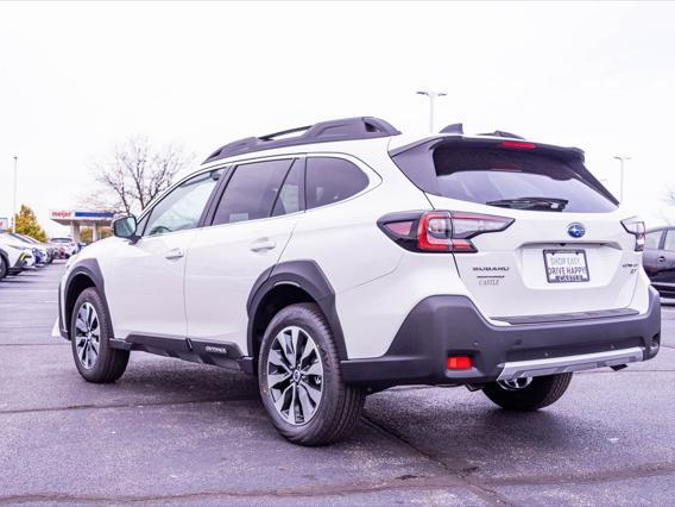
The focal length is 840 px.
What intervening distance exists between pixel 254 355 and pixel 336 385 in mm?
858

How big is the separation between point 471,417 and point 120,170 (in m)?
65.6

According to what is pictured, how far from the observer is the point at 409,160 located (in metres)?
4.37

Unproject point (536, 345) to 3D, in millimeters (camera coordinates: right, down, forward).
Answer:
(984, 455, 4111)

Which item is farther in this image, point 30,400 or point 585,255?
point 30,400

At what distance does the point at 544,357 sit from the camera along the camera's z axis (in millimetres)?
4181

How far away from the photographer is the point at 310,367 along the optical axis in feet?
14.8

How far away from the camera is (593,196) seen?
4759 mm

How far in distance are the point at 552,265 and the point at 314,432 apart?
1.53 m

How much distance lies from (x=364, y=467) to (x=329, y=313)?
80cm

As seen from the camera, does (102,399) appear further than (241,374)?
No

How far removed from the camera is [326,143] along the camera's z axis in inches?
195

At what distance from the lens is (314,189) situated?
191 inches

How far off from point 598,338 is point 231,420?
2.33 m

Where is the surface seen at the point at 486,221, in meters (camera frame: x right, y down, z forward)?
(0.74, -0.16, 4.11)

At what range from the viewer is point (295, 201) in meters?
4.95

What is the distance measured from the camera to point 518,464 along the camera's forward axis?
14.1ft

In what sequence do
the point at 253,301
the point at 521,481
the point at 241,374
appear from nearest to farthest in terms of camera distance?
the point at 521,481, the point at 253,301, the point at 241,374

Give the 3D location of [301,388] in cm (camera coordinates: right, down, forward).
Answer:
(-20, 74, 458)

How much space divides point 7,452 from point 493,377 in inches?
101

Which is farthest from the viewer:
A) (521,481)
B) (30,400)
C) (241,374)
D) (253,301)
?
(241,374)

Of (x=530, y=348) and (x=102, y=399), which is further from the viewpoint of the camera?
(x=102, y=399)

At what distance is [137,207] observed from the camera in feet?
228
